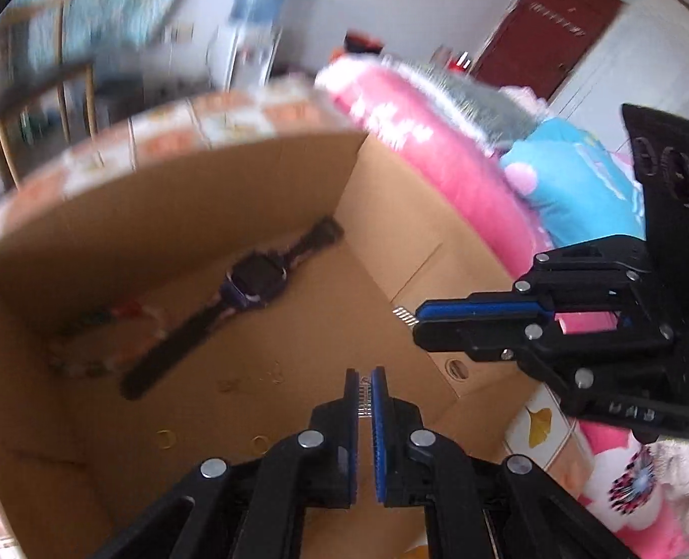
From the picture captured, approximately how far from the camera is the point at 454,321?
111mm

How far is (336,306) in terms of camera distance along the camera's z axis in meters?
0.237

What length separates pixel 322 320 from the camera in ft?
0.746

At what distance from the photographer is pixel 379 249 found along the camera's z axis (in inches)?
9.48

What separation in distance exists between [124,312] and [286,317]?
0.397 ft

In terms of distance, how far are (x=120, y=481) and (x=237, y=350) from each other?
12.2cm

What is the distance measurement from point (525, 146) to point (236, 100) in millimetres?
428

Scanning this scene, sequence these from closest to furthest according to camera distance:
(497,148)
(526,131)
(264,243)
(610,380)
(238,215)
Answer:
(610,380) → (238,215) → (264,243) → (497,148) → (526,131)

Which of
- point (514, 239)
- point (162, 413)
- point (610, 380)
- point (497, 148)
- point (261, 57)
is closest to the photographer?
point (610, 380)

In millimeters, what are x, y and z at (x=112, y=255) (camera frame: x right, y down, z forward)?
(-141, -18, 149)

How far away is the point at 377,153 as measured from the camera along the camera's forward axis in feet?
0.680

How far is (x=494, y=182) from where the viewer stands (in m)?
0.400

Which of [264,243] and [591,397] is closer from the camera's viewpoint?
[591,397]

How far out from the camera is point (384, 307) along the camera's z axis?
25.0cm

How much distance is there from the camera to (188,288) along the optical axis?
20.5 cm

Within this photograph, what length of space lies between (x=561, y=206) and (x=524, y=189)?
64 mm

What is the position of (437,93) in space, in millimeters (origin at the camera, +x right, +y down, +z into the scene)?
(174, -367, 505)

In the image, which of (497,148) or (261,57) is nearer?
(497,148)

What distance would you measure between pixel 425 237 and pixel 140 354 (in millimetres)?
206

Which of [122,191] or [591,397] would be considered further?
[122,191]

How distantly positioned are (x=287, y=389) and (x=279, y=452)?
0.425 feet

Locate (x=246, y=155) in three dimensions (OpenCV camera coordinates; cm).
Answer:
(-5.9, -7.5, 16.9)

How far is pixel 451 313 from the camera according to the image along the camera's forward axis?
0.374 ft
